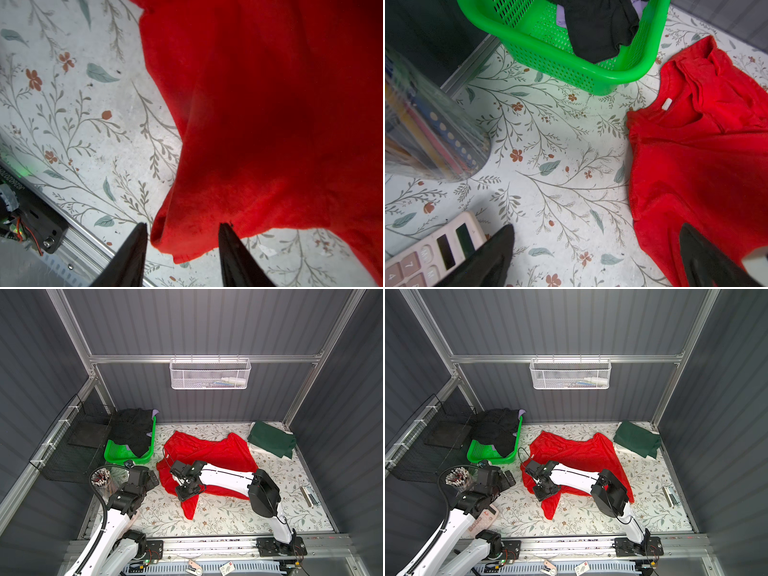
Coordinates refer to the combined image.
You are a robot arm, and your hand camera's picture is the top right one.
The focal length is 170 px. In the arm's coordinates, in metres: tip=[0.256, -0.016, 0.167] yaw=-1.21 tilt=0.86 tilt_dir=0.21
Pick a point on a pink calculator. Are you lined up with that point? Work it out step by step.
Pink calculator: at (413, 258)
Where the gripper would land if lowered vertically: (575, 219)
Error right in the picture ≈ -0.171 m
Error up in the picture ≈ -0.032 m
Picture right, in the arm's axes = (cos(yaw), sin(yaw)) = (cos(-1.21), sin(-1.21)) = (0.353, -0.936)
Picture up, in the arm's axes = (-sin(yaw), cos(yaw)) = (0.936, 0.353)
Move = error right × picture right + error up × picture up = -0.171 × (0.353, -0.936) + (-0.032) × (0.936, 0.353) = (-0.090, 0.149) m
Goal = tip + move = (0.256, -0.016) + (-0.090, 0.149) = (0.166, 0.133) m
Length of the move = √((-0.090)² + 0.149²) = 0.174 m
Lined up (within 0.02 m)? 0.174 ≥ 0.02, so no
